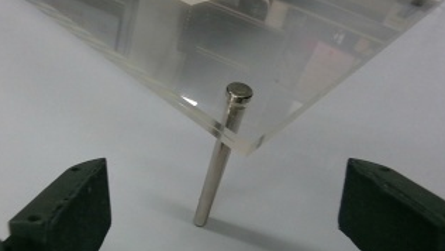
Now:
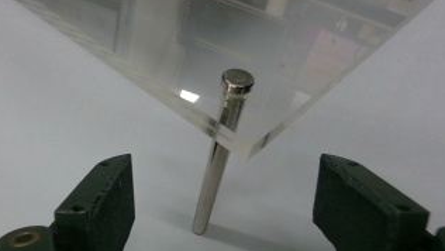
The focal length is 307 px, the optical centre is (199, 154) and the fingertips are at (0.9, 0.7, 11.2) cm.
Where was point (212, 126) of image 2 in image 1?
[217, 128]
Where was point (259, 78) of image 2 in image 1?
[258, 88]
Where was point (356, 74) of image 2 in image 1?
[345, 87]
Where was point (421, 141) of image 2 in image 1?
[400, 150]
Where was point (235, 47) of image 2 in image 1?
[235, 56]
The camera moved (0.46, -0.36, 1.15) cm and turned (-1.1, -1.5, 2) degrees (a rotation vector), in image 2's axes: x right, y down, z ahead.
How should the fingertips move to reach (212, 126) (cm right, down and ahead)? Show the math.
Same point in image 1: (217, 128)
Lens distortion: small
Corrected for the turn = (217, 128) rotated by (1.1, 1.5, -2) degrees = (224, 121)
Disparity in x = 224 − 212 = 12 px
Pixels from centre = 224 − 199 = 25 px
Depth = (focal length × move right − pixels from centre × move ahead) ÷ disparity = (307 × 0.46 − 25 × 1.15) ÷ 12 = (141.22 − 28.75) ÷ 12 = 112.47 ÷ 12 = 9.4 cm
Right of the camera = (x − centre x) × depth ÷ focal length = (212 − 199) × 9.4 ÷ 307 = 0.4 cm
Down from the camera = (y − centre y) × depth ÷ focal length = (126 − 154) × 9.4 ÷ 307 = -0.9 cm
Offset = (right, down, depth) − fingertips = (0.4, -0.9, 9.4) − (0.9, 0.7, 11.2) = (-0.5, -1.6, -1.8) cm
Is that point where the fingertips would close? no
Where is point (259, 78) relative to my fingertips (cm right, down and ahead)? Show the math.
Same point in image 1: (258, 88)
Lens distortion: small
Corrected for the turn = (258, 88) rotated by (1.1, 1.5, -2) degrees = (264, 79)
Disparity in x = 264 − 259 = 5 px, too small to triangulate
Estimated depth ≈ 16.6 cm
Right of the camera = (x − centre x) × depth ÷ focal length = (259 − 199) × 16.6 ÷ 307 = 3.2 cm
Down from the camera = (y − centre y) × depth ÷ focal length = (78 − 154) × 16.6 ÷ 307 = -4.1 cm
Offset = (right, down, depth) − fingertips = (3.2, -4.1, 16.6) − (0.9, 0.7, 11.2) = (2.3, -4.8, 5.4) cm
Is that point where the fingertips would close? no
